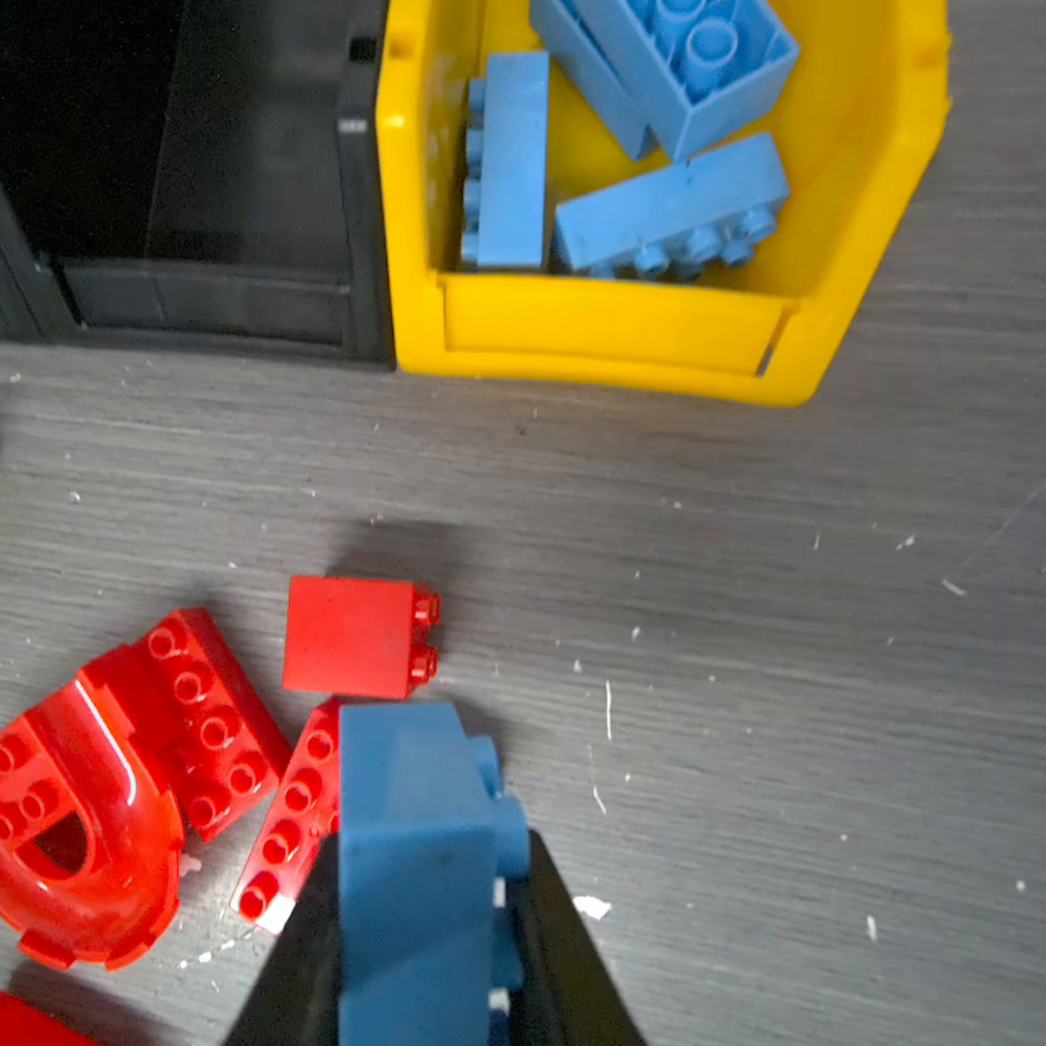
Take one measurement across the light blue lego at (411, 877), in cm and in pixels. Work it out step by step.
Actual size: about 2.0 cm
Edges: (339, 877), (495, 877)
Size in the image = 495 - 339 = 156 px
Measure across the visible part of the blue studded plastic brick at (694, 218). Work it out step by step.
Actual size: about 6.6 cm
Edges: (564, 264), (787, 186)
Size in the image = sqrt((787 - 564)^2 + (264 - 186)^2) = 236 px
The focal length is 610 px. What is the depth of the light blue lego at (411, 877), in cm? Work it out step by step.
Depth = focal length * actual size / size in the image = 610 * 2.0 / 156 = 7.8 cm
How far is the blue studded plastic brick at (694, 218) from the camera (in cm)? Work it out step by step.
Depth = focal length * actual size / size in the image = 610 * 6.6 / 236 = 17.1 cm
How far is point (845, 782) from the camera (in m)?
0.183
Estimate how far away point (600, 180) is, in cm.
21.3
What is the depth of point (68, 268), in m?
0.188
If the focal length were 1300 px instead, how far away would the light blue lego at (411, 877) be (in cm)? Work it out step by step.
Depth = focal length * actual size / size in the image = 1300 * 2.0 / 156 = 16.7 cm
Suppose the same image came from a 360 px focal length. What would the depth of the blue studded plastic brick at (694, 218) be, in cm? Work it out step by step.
Depth = focal length * actual size / size in the image = 360 * 6.6 / 236 = 10.1 cm
